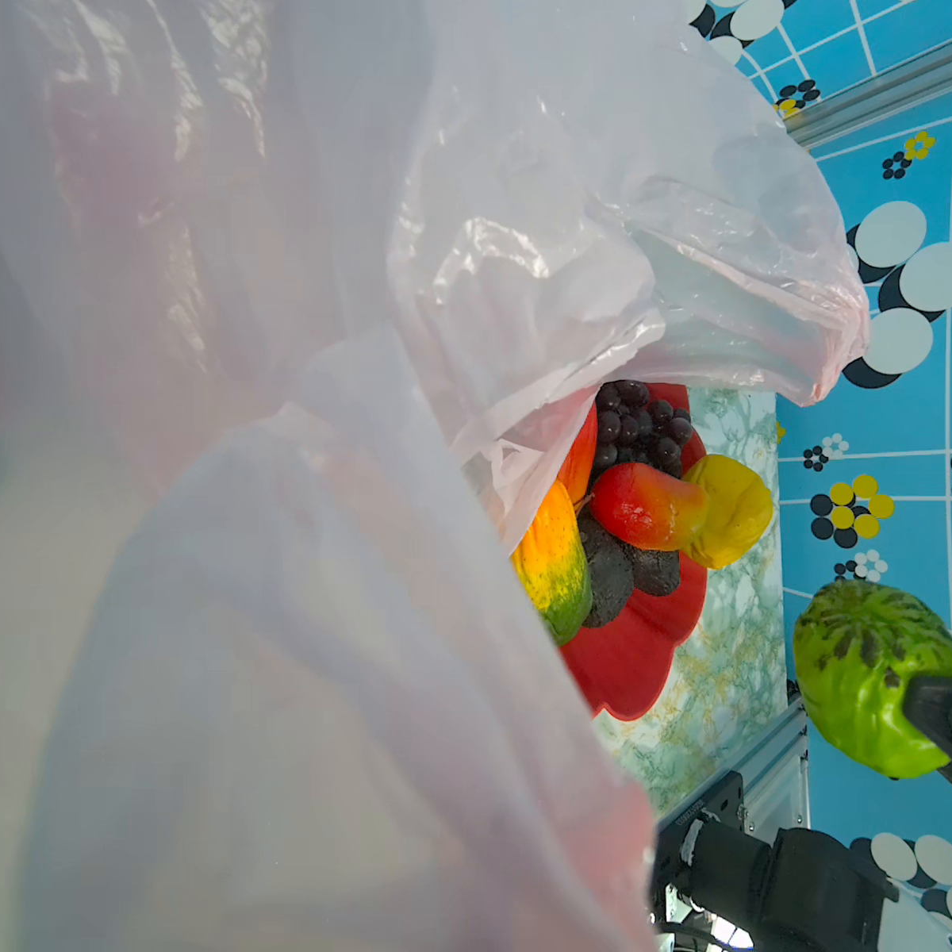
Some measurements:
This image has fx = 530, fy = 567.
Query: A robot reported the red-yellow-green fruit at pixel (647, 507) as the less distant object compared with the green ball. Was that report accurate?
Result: no
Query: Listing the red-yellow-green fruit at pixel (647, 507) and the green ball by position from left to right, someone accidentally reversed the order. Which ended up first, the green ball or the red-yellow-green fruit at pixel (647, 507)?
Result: the green ball
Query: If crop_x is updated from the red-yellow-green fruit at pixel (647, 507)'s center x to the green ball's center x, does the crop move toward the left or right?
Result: right
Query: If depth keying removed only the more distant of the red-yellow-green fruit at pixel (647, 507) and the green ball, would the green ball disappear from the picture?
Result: no
